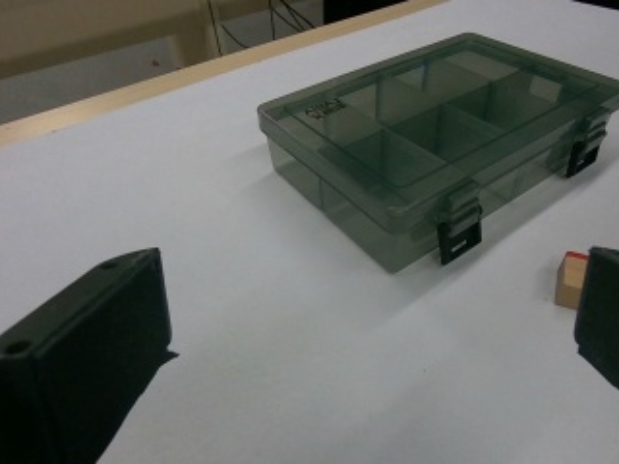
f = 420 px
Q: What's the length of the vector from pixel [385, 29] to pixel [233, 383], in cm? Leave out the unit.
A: 45.2
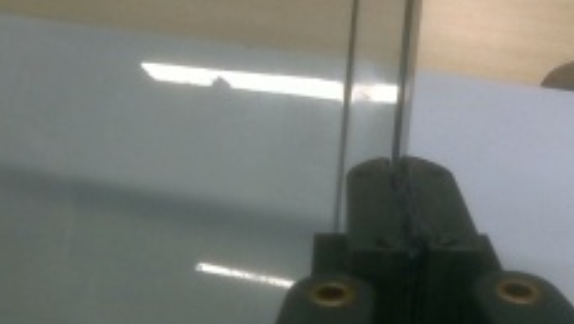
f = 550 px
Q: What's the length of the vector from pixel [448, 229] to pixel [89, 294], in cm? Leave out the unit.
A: 14.7
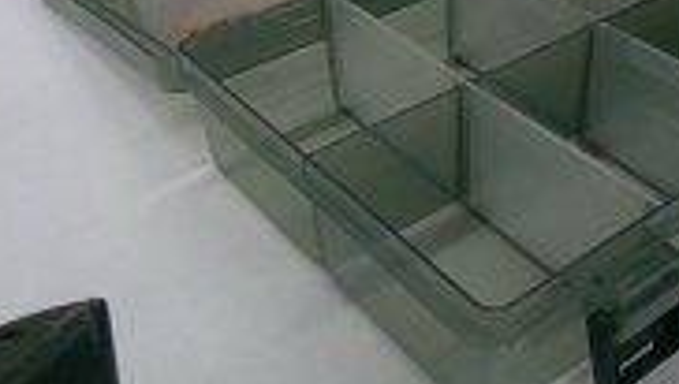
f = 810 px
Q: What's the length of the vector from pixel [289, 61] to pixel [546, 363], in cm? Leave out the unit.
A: 12.8
